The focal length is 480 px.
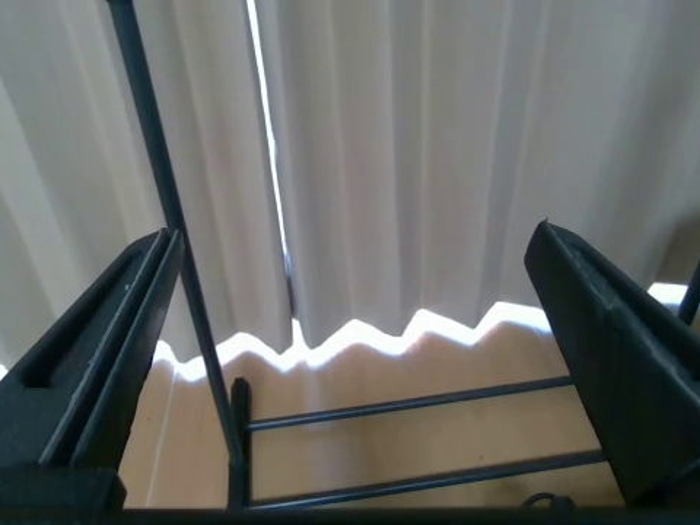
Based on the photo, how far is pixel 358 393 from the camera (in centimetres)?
100.3

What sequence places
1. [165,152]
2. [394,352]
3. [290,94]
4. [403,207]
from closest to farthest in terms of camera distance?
[165,152] → [290,94] → [403,207] → [394,352]

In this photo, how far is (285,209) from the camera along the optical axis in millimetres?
815

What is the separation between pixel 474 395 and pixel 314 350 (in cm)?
34.4

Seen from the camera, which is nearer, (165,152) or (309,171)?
(165,152)

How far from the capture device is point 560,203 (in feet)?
2.86

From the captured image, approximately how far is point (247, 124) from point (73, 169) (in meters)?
0.29

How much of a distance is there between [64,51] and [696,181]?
104.0cm

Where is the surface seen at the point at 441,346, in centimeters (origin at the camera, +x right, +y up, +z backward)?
(20.3, -18.9, -109.1)

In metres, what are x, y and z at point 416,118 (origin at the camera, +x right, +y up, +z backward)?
(0.101, 0.224, -0.748)

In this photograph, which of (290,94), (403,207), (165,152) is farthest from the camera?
(403,207)

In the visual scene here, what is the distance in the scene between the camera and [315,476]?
85.6cm

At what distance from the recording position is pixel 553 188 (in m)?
0.85

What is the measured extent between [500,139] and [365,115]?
0.23 meters

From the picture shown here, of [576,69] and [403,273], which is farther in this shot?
[403,273]

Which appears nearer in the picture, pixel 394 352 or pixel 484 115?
pixel 484 115

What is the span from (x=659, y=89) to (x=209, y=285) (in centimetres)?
80.7

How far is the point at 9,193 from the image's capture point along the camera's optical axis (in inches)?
29.11

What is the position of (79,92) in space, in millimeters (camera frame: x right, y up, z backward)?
(-392, 247, -659)

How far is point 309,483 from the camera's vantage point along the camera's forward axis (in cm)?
84.4

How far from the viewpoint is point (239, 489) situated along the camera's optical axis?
2.675ft

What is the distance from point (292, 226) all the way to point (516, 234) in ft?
1.36

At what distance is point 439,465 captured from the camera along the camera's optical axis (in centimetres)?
87.3
